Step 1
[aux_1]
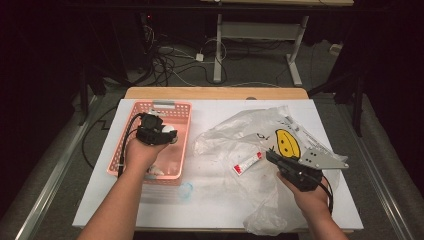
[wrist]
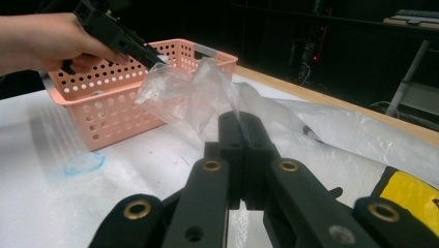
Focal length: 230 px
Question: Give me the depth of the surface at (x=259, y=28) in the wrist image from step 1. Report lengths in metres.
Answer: 1.458

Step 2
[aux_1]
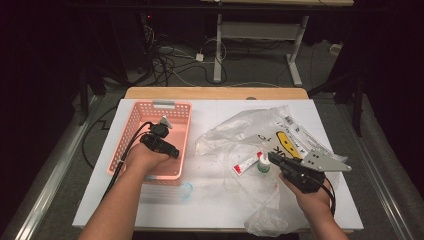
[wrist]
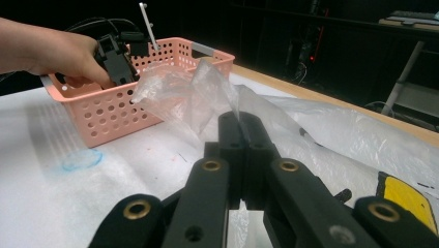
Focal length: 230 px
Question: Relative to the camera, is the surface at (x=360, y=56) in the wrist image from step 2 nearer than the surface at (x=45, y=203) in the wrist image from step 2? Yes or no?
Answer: no

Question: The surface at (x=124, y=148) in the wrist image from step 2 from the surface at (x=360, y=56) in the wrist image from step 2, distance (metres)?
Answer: 1.704

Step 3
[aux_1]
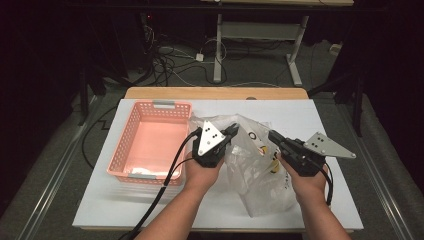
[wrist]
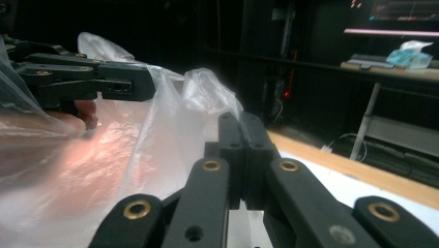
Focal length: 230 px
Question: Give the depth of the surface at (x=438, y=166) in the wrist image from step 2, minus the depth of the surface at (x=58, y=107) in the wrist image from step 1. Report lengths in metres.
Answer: -0.147

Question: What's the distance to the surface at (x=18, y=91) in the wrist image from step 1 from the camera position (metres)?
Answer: 0.743

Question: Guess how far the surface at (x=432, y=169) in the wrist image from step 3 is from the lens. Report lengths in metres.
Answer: 1.322

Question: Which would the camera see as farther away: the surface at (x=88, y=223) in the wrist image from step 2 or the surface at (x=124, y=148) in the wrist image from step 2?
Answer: surface at (x=124, y=148) in the wrist image from step 2

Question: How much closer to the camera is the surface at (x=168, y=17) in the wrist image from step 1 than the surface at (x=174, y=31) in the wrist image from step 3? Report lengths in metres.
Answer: 0.249

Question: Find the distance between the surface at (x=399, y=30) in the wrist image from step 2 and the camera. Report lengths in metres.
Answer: 0.820

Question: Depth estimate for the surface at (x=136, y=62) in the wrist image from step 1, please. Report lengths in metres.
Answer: 0.495

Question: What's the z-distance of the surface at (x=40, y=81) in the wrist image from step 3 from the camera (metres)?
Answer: 0.124

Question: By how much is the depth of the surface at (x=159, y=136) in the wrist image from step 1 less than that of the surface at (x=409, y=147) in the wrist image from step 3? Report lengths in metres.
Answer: 0.994

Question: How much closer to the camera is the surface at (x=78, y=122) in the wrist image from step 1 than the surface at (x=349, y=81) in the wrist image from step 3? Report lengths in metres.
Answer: 1.231

